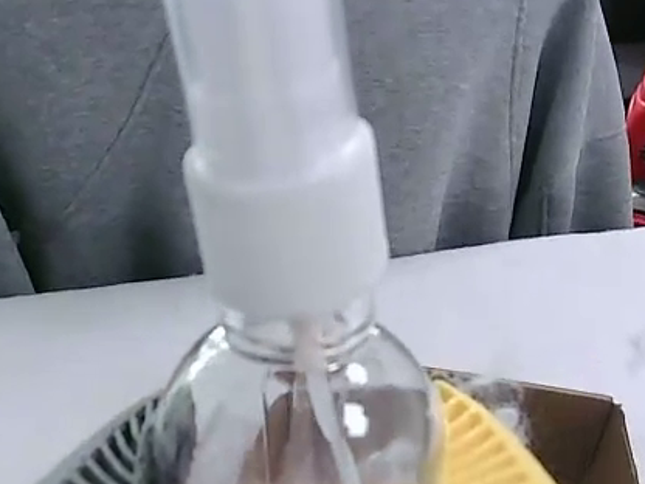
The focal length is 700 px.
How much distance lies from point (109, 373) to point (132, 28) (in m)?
0.202

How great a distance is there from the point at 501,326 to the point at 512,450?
373 mm

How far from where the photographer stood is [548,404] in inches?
13.52

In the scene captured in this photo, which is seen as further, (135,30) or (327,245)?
(135,30)

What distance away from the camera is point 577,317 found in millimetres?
476

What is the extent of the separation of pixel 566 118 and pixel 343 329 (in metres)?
0.501

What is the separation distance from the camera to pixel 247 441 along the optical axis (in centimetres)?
9.1

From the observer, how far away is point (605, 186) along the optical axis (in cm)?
62.7

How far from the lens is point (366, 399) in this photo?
0.305ft

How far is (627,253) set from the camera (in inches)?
21.24

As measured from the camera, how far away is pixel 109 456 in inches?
3.79

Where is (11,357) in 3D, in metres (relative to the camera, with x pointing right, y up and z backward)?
(-0.187, -0.069, -0.408)

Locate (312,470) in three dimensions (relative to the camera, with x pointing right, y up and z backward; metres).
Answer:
(-0.001, -0.029, -0.090)

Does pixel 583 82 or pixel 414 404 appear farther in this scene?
pixel 583 82

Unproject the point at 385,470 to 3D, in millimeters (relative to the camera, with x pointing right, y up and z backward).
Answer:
(8, -30, -93)

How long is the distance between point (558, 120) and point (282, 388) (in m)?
0.507

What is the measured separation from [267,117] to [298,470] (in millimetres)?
45

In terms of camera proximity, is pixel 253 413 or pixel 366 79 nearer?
pixel 253 413

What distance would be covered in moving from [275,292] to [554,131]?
51.3 centimetres

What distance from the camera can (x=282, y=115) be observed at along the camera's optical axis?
7.5 cm

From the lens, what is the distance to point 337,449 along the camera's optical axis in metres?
0.090
